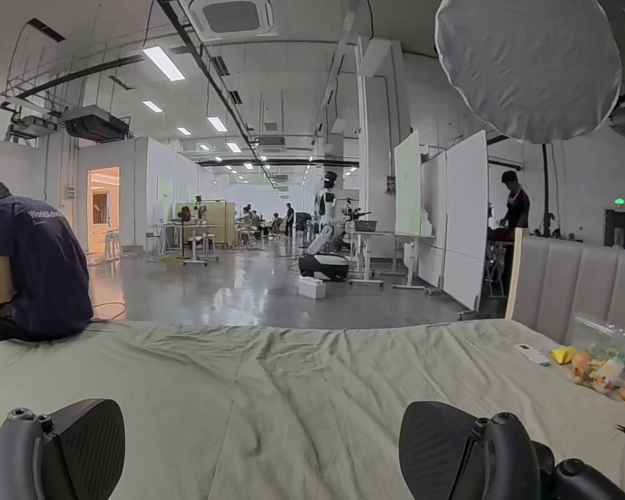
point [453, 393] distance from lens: 1.9 feet.
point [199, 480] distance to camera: 1.0 feet.
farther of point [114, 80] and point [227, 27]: Point [114, 80].
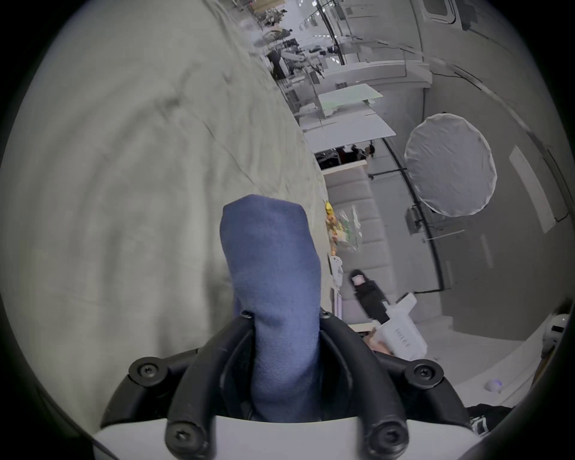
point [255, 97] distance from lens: 1.2 feet.
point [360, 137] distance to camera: 8.1 feet.
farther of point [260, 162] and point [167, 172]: Point [260, 162].
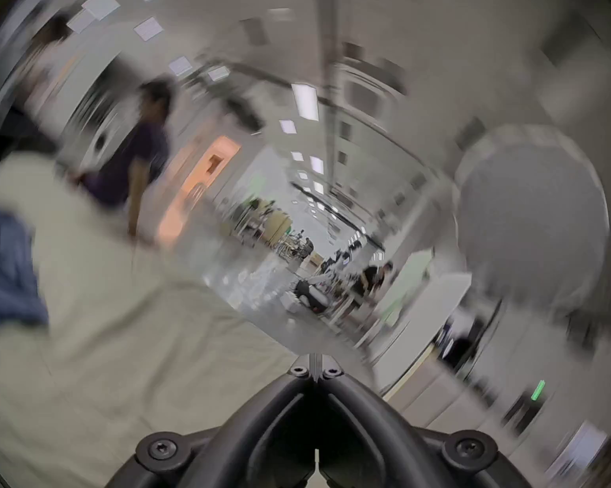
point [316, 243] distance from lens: 18.7 feet.
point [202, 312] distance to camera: 2.3 feet.
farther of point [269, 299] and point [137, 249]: Point [269, 299].
